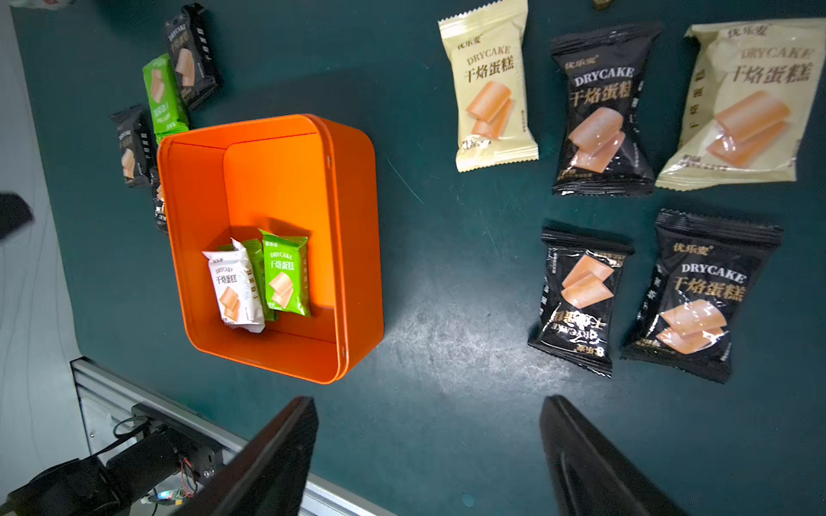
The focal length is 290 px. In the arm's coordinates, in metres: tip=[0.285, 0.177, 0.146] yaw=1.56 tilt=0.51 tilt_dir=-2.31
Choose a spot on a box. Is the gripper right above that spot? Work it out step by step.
Box: pixel (358, 250)
Going straight down, the gripper lands at: (495, 300)
Gap right in the image ≈ -0.101 m
Gap up in the image ≈ 0.035 m
Image right, in the arm's axes = (cos(yaw), sin(yaw)) = (cos(1.56), sin(1.56)) = (0.011, 1.000)
Image up, in the arm's axes = (-sin(yaw), cos(yaw)) = (-1.000, 0.011)
Move = gap right × image right + gap up × image up = -0.101 × (0.011, 1.000) + 0.035 × (-1.000, 0.011) = (-0.036, -0.101) m
Goal = tip + move = (0.285, 0.177) + (-0.036, -0.101) = (0.249, 0.076) m
Length of the move = √((-0.036)² + (-0.101)²) = 0.107 m
Lined up (within 0.02 m)? 0.107 ≥ 0.02, so no
